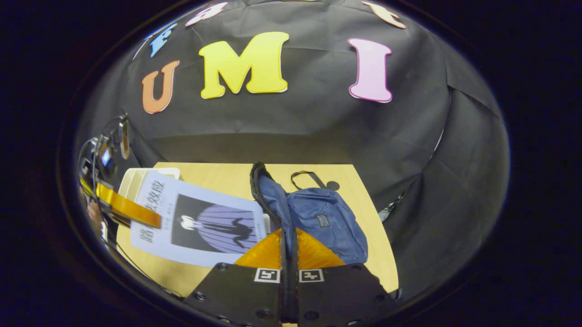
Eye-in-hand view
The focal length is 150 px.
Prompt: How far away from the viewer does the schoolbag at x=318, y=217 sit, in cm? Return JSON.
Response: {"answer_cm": 40.5}

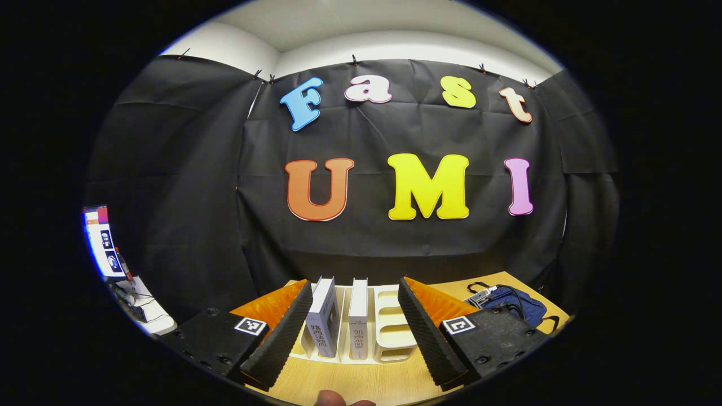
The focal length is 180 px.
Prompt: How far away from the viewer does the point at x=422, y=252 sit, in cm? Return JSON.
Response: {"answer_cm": 64.7}

